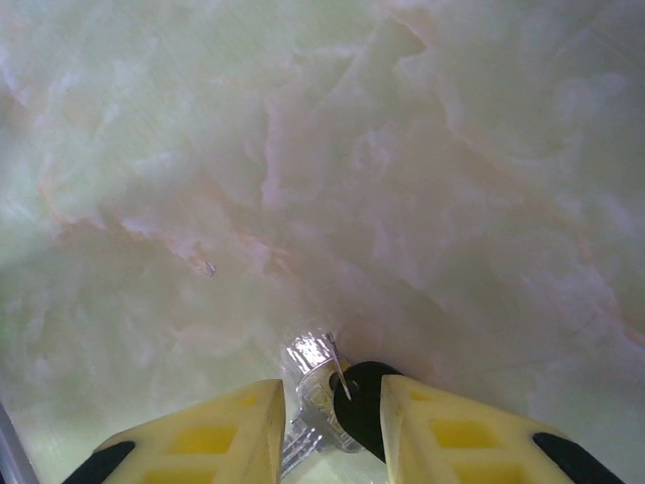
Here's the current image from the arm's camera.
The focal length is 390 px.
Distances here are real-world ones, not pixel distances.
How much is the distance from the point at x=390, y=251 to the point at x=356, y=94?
4.6 cm
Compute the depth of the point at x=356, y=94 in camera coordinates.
11.2 cm
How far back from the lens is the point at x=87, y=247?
14.9 cm
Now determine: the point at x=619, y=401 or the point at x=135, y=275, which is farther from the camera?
the point at x=135, y=275
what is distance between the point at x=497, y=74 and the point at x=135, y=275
13.0 cm
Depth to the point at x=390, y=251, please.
10.6 cm
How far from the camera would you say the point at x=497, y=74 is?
9.8 cm
